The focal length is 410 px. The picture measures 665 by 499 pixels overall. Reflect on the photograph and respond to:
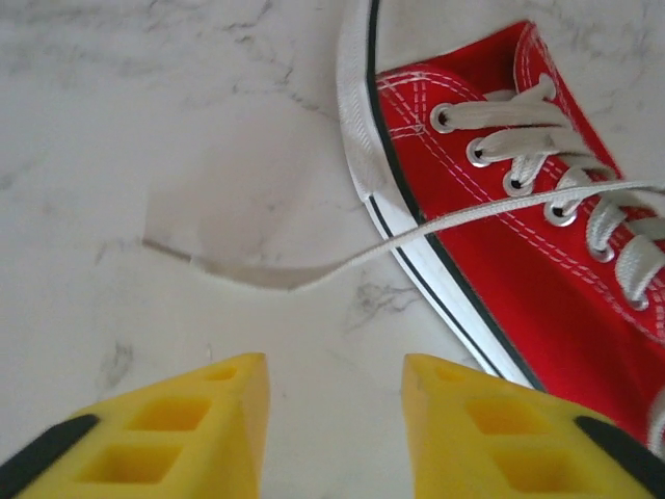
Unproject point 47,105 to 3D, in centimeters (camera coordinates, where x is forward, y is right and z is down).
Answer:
(14.3, -10.1, -5.0)

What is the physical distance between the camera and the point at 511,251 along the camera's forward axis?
0.428ft

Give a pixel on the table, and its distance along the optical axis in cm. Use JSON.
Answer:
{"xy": [156, 125], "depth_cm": 15.0}

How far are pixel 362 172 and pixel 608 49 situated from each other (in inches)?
6.95

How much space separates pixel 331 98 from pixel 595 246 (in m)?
0.112

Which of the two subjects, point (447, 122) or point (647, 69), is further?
point (647, 69)

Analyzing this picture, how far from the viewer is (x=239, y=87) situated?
16.2 cm

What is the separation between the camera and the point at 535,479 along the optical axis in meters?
0.061

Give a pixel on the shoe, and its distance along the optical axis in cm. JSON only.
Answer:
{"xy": [499, 270], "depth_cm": 12.9}

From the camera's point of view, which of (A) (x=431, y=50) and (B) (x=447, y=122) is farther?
(A) (x=431, y=50)

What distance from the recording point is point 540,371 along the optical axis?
0.125 m

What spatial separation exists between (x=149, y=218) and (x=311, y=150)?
0.215 ft

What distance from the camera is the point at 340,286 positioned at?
5.86 inches

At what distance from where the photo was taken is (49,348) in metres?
0.123

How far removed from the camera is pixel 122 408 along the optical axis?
2.68 inches

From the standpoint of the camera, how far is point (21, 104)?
0.461 ft

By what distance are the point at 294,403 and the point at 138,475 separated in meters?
0.076

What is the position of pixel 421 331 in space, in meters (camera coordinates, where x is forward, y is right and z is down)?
(0.151, 0.033, 0.031)

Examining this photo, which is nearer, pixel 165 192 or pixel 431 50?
pixel 165 192
